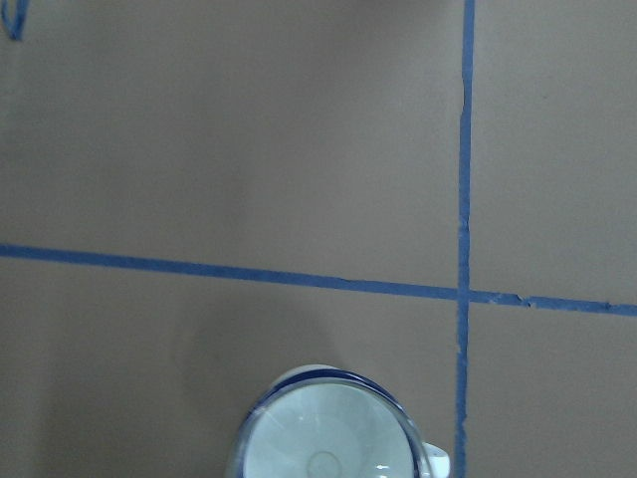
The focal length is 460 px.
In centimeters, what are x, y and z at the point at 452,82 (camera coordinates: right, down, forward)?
(12.2, -14.4, 42.0)

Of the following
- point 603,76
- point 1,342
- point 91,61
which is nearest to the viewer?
point 1,342

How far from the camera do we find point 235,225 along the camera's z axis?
388 mm

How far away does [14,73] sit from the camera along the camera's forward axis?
0.40 metres

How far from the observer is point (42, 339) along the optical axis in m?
0.36

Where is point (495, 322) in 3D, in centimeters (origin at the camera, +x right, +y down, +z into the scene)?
(14.9, 6.8, 38.9)

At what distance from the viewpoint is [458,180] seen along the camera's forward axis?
406 millimetres

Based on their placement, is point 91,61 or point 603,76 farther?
point 603,76

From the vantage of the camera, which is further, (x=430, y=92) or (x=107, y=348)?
(x=430, y=92)

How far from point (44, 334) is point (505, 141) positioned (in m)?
0.42

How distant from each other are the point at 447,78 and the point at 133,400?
15.08 inches

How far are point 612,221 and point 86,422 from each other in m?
0.47

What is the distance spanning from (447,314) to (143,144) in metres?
0.29

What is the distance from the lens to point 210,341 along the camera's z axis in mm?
372

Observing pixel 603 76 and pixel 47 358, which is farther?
pixel 603 76

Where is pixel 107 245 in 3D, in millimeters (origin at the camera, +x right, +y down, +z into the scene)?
(-172, 4, 378)

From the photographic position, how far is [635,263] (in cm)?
40.6

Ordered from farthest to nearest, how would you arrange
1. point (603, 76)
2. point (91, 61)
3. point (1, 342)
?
point (603, 76), point (91, 61), point (1, 342)

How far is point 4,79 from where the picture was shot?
39.3cm

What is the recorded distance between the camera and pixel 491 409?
14.89 inches

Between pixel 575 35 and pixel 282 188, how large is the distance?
12.43 inches

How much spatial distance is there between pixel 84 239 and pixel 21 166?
8.2cm

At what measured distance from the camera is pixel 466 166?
16.10 inches
